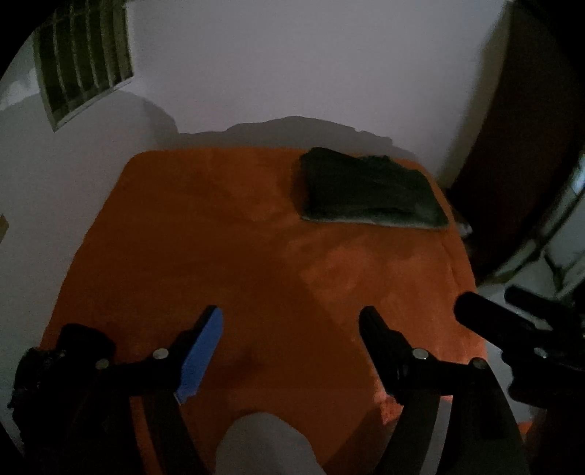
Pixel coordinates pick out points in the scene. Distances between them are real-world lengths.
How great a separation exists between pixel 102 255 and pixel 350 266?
0.762 metres

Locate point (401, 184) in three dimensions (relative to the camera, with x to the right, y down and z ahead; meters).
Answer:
(0.400, -0.223, 0.729)

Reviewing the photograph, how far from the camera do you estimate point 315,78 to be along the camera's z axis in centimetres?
74.0

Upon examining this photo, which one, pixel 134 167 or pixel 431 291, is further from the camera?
pixel 134 167

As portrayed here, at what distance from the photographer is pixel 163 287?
1.656 feet

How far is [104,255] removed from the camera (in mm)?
536

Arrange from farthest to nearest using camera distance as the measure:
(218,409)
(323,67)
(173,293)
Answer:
(323,67)
(173,293)
(218,409)

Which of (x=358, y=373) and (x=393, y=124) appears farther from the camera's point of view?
(x=393, y=124)

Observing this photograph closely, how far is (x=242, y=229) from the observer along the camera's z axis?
2.042 feet

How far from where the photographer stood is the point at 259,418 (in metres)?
0.332

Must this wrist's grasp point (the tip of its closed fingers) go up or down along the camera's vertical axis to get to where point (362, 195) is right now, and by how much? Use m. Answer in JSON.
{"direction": "up", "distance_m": 0.192}

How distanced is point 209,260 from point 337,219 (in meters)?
0.379

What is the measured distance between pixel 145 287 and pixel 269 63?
91.1cm

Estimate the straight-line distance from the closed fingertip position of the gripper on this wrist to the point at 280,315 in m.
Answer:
0.381

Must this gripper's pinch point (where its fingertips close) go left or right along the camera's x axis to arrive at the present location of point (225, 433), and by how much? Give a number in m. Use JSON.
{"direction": "left", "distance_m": 0.130}

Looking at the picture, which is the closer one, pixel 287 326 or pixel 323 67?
pixel 287 326

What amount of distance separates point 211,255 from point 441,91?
3.856 ft

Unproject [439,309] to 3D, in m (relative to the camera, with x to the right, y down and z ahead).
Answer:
(0.402, 0.174, 0.500)

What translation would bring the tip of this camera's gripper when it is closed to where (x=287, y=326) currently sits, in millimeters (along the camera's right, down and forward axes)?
(-8, 145, 345)

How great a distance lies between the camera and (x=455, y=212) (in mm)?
1018

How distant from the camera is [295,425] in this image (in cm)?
34.4

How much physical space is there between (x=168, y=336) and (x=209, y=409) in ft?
0.627

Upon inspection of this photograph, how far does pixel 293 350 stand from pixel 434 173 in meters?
1.247

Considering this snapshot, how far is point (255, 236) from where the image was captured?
0.610 metres

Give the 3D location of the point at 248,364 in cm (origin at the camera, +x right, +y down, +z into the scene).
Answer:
(-9.0, 24.8, 41.9)

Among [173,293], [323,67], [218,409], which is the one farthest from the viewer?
[323,67]

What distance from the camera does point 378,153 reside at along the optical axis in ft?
3.427
